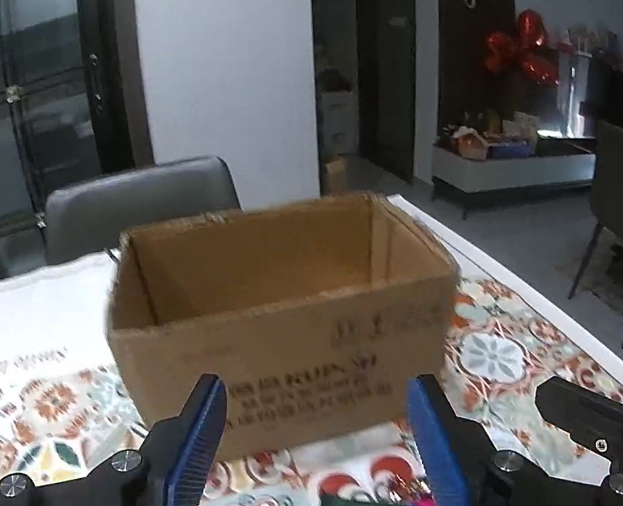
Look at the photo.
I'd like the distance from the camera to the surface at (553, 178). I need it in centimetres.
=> 247.3 centimetres.
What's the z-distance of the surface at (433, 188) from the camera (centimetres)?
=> 266.4 centimetres.
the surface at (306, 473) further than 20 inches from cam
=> No.
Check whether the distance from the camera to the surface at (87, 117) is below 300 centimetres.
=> Yes.
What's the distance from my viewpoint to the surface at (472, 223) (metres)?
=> 2.331 metres.
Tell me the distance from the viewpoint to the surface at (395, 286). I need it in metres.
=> 0.245 metres.
